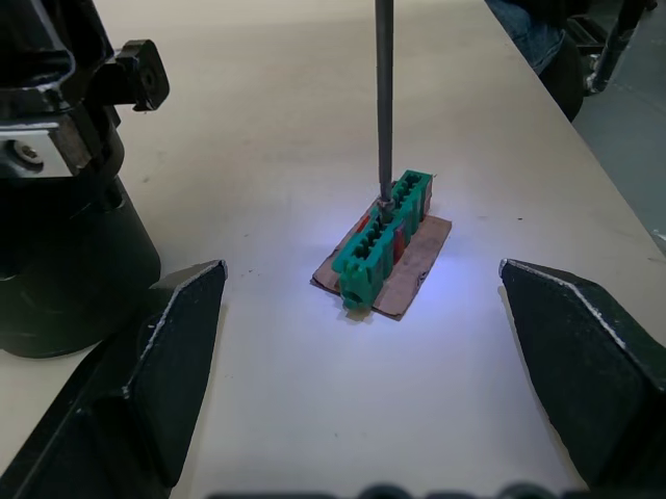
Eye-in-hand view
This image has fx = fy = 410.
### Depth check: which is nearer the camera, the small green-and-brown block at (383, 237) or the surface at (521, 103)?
The small green-and-brown block at (383, 237).

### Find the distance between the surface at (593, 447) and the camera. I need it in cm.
About 6.7 cm.

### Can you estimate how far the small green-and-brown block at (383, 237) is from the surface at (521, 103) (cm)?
About 12.6 cm.

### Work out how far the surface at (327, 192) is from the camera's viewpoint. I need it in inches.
About 5.8 in.

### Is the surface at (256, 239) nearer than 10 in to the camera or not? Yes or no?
Yes.

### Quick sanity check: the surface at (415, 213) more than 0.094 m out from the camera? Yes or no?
Yes.

